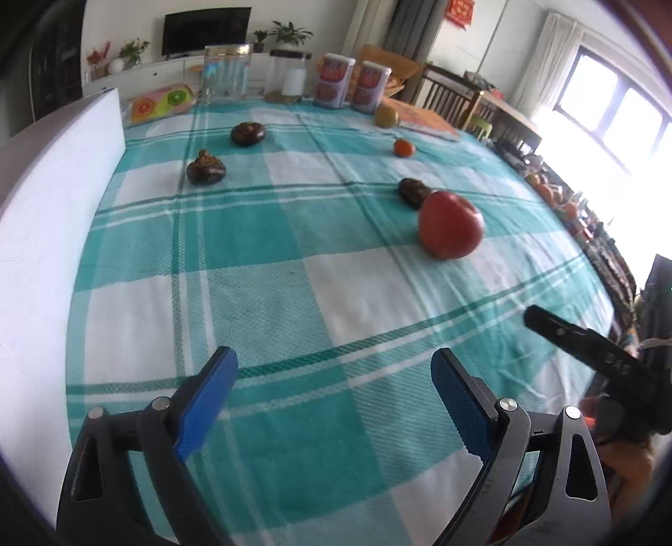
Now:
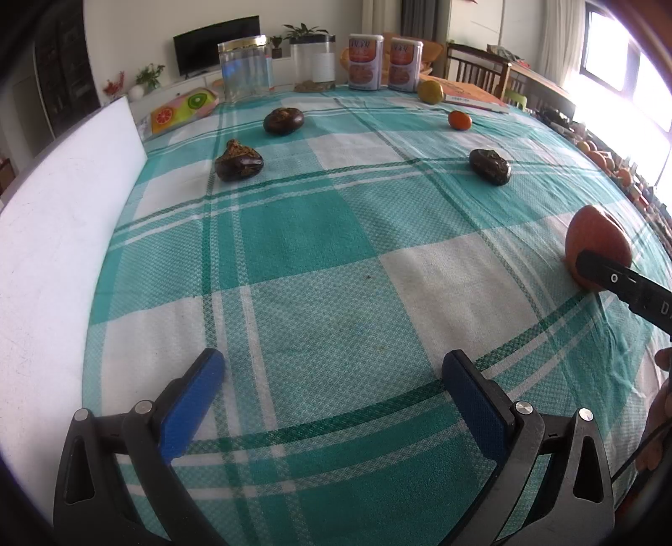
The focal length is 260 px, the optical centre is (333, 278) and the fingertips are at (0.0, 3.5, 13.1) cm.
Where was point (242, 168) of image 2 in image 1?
[208, 175]
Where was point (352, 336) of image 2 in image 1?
[276, 312]
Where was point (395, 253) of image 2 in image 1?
[314, 257]
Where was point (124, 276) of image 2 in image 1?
[106, 253]
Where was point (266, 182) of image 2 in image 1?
[226, 190]
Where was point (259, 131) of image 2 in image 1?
[226, 139]
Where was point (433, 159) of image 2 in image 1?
[366, 183]
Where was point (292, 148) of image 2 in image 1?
[251, 160]
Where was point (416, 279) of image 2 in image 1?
[327, 277]
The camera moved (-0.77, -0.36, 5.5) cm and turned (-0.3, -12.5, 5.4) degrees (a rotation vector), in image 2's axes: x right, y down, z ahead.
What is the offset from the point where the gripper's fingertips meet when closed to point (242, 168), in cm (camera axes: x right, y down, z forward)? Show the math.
Match in image 1: (208, 175)
Lens distortion: too large to triangulate
Depth ~ 18.6 cm
Right of the camera ~ -7.3 cm
Down from the camera ~ -8.8 cm
Offset = (right, down, depth) - fingertips = (-7.3, -8.8, 18.6) - (0.0, 3.5, 13.1) = (-7.3, -12.3, 5.5) cm
Between the fingers? no
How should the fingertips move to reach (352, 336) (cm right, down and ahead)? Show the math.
Match in image 1: (276, 312)
Lens distortion: small
Corrected for the turn = (276, 312) rotated by (0.3, 12.5, -5.4) degrees = (337, 312)
Shift in y = 312 - 336 = -24 px
Pixels from centre = 312 - 278 = 34 px
Depth = (focal length * move down - pixels from centre * move ahead) / shift = (260 * (-0.36) - 34 * 5.5) / (-24) = (-93.6 - 187) / (-24) = -280.6 / (-24) = 11.7 cm
Right of the camera = (x - centre x) * depth / focal length = (352 - 333) * 11.7 / 260 = 0.9 cm
Down from the camera = (y - centre y) * depth / focal length = (336 - 278) * 11.7 / 260 = 2.6 cm
Offset = (right, down, depth) - fingertips = (0.9, 2.6, 11.7) - (0.0, 3.5, 13.1) = (0.9, -0.9, -1.4) cm
Between the fingers? maybe
